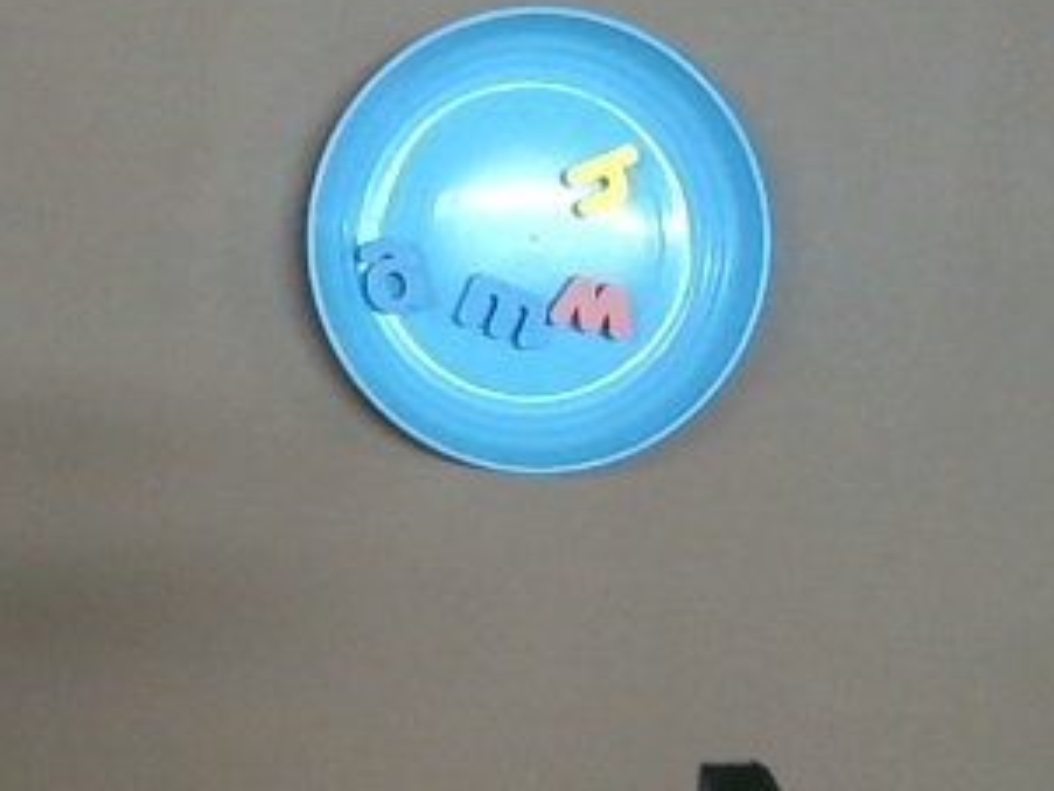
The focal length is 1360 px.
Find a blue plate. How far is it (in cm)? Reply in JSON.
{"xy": [544, 239], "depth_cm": 59.2}
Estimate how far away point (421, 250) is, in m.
0.589
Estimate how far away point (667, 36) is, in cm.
59.9
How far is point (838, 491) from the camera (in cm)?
60.6
